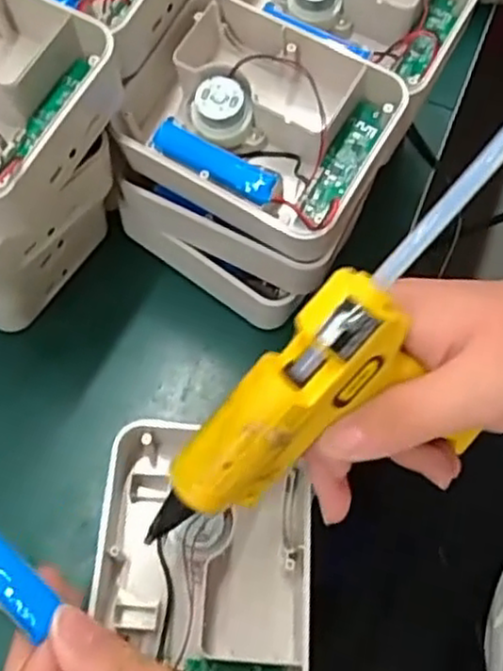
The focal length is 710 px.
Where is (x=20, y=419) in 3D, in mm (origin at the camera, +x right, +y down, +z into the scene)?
(-137, 48, 426)

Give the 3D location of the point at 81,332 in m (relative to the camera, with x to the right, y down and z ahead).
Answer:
(-0.105, -0.003, 0.438)

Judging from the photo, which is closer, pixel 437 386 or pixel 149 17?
pixel 437 386

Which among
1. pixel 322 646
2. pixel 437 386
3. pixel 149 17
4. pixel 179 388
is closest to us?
pixel 437 386

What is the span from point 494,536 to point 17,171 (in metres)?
0.474

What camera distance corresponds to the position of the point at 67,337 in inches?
17.31

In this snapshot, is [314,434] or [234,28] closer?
[314,434]

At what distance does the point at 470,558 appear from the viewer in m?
0.581

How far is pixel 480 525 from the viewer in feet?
1.919

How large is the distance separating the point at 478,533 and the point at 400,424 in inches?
13.27

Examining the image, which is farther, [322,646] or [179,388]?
[322,646]

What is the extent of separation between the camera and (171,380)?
41.8 centimetres

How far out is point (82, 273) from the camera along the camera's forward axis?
444 mm

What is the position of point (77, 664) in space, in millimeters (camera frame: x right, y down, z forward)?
(-64, 119, 278)

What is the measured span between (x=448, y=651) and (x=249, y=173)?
1.351ft

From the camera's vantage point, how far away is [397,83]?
13.13 inches

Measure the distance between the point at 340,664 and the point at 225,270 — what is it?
33.6 cm

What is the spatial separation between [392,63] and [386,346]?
0.181 m

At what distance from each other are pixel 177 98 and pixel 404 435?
21.2cm

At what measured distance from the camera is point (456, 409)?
0.930 feet

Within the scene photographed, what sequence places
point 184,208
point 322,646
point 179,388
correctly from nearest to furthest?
point 184,208, point 179,388, point 322,646

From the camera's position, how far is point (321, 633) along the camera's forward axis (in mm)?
572

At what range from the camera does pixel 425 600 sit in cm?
57.9
